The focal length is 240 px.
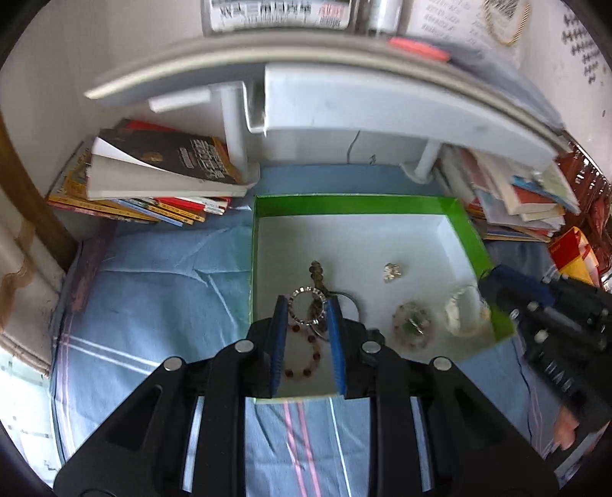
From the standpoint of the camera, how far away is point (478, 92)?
0.293ft

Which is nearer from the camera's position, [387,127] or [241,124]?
[387,127]

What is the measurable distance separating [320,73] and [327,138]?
14.25 inches

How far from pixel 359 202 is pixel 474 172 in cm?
20.7

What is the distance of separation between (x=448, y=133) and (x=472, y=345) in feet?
0.828

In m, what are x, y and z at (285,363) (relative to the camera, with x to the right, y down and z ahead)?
(-0.020, 0.122, 0.216)

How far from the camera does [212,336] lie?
0.229 metres

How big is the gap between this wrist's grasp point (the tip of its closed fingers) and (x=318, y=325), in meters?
0.124

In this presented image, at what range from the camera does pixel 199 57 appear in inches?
2.71

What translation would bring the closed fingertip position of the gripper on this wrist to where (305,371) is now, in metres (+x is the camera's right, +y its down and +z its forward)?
(0.000, 0.095, 0.082)

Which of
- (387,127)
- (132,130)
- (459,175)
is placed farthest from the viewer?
(459,175)

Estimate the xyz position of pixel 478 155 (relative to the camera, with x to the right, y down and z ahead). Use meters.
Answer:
(0.268, -0.137, 0.274)

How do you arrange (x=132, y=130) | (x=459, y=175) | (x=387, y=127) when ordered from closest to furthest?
1. (x=387, y=127)
2. (x=132, y=130)
3. (x=459, y=175)

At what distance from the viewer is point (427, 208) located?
29.3 centimetres

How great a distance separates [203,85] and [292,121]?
0.045m

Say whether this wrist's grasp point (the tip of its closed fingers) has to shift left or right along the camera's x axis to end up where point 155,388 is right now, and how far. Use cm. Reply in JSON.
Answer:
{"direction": "left", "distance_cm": 4.6}

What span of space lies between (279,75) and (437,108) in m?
0.075

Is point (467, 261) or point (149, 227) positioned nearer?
point (467, 261)

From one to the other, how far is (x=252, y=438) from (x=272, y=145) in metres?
0.443

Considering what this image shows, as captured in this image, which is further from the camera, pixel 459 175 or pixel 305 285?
pixel 459 175

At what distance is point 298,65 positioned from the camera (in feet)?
0.246

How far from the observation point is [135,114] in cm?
27.6

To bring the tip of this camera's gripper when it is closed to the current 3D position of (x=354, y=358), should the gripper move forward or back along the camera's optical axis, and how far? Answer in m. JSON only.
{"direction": "back", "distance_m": 0.056}

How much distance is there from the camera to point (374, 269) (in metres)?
0.288

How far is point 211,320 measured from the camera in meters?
0.239

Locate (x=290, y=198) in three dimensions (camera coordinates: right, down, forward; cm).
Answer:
(-1.7, -5.0, 25.8)

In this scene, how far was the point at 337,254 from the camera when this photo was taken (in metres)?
0.296
